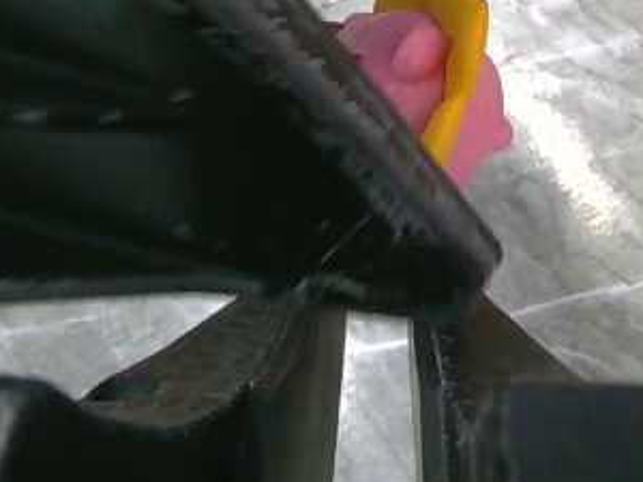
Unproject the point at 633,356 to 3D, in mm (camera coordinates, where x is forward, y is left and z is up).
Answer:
(238, -89, -33)

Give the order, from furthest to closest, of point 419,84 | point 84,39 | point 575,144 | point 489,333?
1. point 575,144
2. point 419,84
3. point 489,333
4. point 84,39

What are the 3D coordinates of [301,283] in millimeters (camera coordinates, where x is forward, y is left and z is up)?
(86, 2, -4)

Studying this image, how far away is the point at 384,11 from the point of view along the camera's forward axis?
0.140m

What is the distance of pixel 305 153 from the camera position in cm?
7.1

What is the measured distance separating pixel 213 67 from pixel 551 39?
0.718 feet

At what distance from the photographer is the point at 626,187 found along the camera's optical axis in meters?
0.246

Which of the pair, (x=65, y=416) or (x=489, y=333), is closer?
(x=65, y=416)

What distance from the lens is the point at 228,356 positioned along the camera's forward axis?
0.088 m

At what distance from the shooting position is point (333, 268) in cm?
8.4

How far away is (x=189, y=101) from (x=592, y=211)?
20.2cm

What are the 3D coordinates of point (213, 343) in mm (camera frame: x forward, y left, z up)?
(92, 11, -10)

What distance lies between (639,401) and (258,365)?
0.179 feet

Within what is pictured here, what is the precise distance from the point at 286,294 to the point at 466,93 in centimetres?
5.3

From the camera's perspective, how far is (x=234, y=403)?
0.231 feet

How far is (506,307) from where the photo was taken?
25.2cm

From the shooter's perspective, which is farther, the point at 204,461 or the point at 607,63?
the point at 607,63

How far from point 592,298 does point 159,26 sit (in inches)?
8.11

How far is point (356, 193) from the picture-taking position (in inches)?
2.92

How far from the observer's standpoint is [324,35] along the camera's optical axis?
68mm

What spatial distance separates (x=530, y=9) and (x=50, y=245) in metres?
0.219

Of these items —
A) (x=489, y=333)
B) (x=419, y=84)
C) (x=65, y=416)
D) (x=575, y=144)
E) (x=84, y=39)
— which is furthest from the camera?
(x=575, y=144)

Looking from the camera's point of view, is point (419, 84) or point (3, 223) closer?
point (3, 223)
